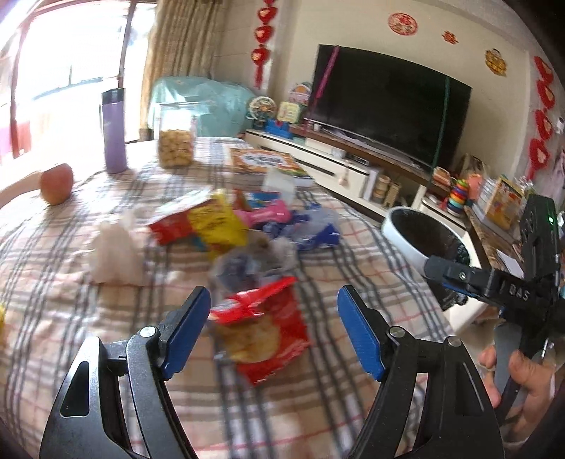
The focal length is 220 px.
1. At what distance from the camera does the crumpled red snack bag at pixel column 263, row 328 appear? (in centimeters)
It's roughly 14.8 cm from the lens.
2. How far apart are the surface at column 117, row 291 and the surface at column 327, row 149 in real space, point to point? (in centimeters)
My estimate is 157.8 cm.
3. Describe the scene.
A black gripper with blue fingertips reaches over a table covered with a checked cloth and a pile of colorful wrappers. Behind it are a large TV on a cabinet and red hanging decorations on the walls. Bright light comes in through a window on the left.
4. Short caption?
Robot gripper over a cluttered dining table
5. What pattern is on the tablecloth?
Plaid, or checked
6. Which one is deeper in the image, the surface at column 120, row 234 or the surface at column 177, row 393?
The more distant is the surface at column 120, row 234.
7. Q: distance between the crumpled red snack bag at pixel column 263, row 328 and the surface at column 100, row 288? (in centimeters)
About 17.8 cm.
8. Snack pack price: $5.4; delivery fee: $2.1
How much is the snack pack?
$5.4
